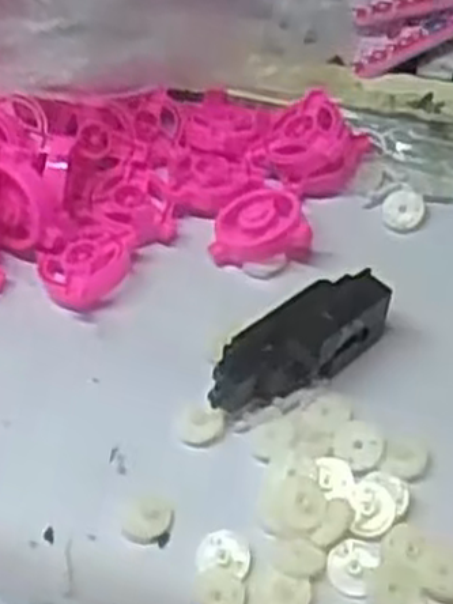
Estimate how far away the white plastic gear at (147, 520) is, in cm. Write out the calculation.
Edge pixels: (121, 520), (173, 520)
Real span ≈ 2.3 cm
Span in the image = 173 − 121 = 52 px
Focal length ≈ 1010 px
Distance = focal length × real span ÷ span in the image = 1010 × 2.3 ÷ 52 = 44.7 cm
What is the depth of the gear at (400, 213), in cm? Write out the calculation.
Edge pixels: (380, 210), (427, 210)
Real span ≈ 2.6 cm
Span in the image = 427 − 380 = 47 px
Distance = focal length × real span ÷ span in the image = 1010 × 2.6 ÷ 47 = 55.9 cm
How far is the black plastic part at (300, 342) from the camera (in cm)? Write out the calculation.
Edge pixels: (210, 405), (386, 286)
Real span ≈ 10.2 cm
Span in the image = √((386 − 210)² + (405 − 286)²) = 212 px
Distance = focal length × real span ÷ span in the image = 1010 × 10.2 ÷ 212 = 48.6 cm
